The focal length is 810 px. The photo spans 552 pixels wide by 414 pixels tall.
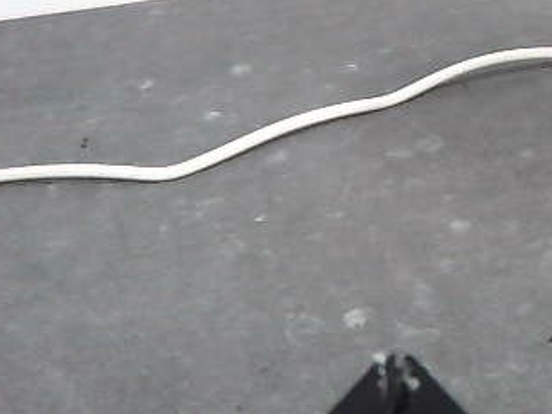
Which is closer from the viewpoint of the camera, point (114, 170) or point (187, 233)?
point (187, 233)

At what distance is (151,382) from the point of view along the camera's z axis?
31.7cm

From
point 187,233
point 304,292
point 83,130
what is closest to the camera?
point 304,292

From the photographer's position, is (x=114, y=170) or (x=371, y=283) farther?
(x=114, y=170)

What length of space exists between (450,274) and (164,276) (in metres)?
0.128

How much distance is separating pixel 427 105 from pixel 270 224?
13.8 cm

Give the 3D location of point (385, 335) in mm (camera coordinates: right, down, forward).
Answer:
(42, 50, 313)

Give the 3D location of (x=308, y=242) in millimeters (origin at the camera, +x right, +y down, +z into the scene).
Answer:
(15, 16, 376)

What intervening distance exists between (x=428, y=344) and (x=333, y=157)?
0.525 ft

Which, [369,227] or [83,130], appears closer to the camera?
[369,227]

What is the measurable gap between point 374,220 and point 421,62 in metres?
0.186

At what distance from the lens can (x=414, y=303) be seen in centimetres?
32.5

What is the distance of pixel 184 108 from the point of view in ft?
1.723

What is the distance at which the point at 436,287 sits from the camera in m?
0.331

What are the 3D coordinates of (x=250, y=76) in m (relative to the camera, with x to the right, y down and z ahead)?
(-0.016, -0.087, 0.554)

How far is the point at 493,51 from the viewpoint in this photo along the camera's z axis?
0.528m

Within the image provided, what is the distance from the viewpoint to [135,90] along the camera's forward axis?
1.851 feet

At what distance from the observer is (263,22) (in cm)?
63.9

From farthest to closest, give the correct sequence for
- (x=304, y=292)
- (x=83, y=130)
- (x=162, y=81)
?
(x=162, y=81) > (x=83, y=130) > (x=304, y=292)

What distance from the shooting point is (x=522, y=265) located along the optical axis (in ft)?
1.087

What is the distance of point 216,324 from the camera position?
1.111 feet

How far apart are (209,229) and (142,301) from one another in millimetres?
54
